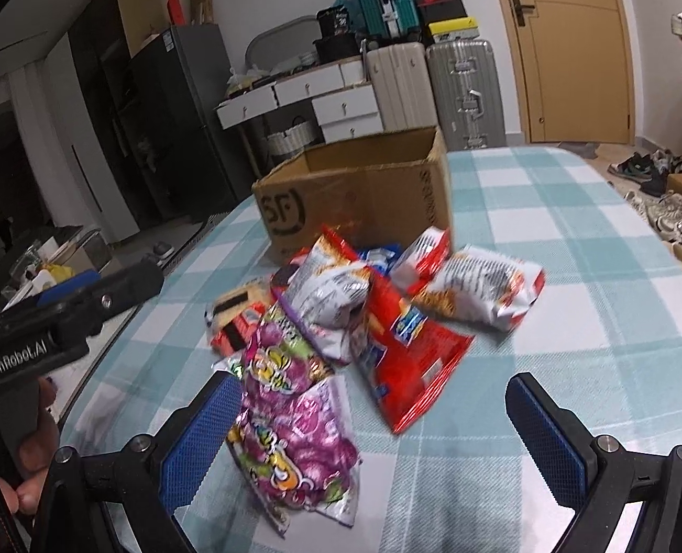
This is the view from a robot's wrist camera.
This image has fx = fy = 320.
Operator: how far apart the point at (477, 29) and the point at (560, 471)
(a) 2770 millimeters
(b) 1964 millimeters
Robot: b
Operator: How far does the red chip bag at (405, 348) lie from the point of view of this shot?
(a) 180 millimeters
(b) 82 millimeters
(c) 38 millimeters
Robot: a
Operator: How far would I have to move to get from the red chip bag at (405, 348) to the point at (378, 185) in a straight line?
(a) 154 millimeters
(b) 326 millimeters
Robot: a
